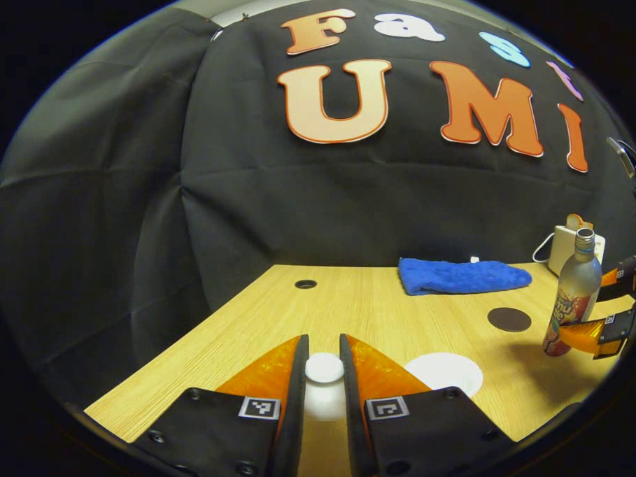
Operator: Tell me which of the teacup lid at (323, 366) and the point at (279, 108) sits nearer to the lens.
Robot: The teacup lid at (323, 366).
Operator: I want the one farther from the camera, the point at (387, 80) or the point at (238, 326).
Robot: The point at (387, 80).
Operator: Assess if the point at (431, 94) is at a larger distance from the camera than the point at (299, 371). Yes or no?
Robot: Yes.
